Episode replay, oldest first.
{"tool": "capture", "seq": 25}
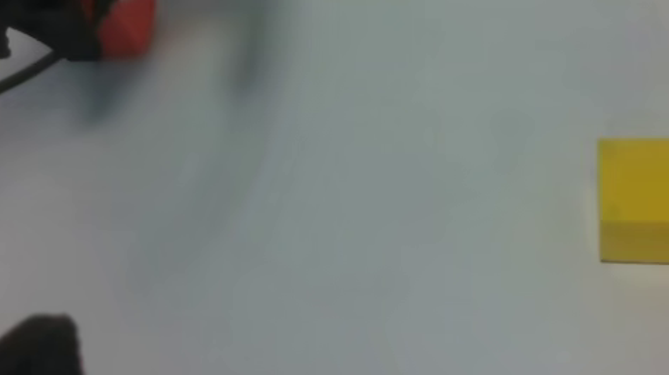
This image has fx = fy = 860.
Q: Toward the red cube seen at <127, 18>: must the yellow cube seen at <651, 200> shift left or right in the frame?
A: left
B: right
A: A
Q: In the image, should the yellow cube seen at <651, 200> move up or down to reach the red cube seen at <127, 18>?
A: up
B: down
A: A
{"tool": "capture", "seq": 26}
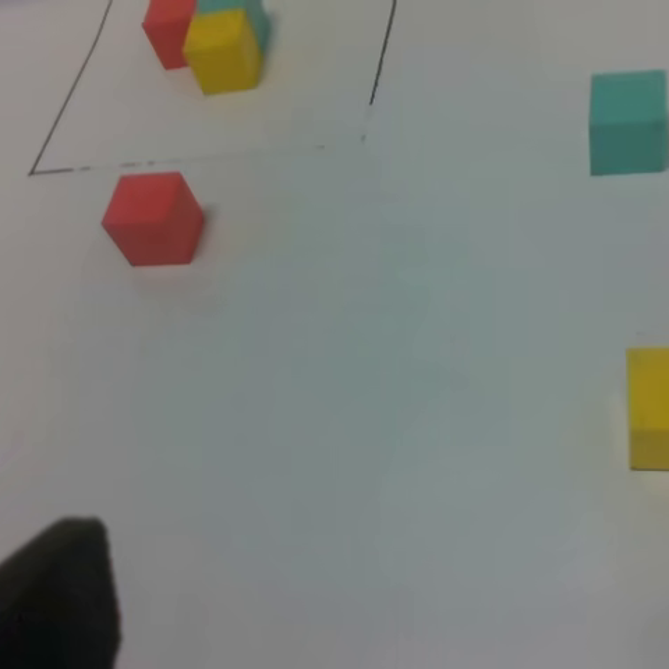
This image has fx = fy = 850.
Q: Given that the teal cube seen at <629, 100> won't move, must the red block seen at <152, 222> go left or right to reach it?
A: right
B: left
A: A
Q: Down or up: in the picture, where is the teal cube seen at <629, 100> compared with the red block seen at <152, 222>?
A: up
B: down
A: A
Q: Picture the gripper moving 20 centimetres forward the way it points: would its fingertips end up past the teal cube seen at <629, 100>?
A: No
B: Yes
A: A
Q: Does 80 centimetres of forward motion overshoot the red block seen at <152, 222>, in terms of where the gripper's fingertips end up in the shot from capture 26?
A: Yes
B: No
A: A
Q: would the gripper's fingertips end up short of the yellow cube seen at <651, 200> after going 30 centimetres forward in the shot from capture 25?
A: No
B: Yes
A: A
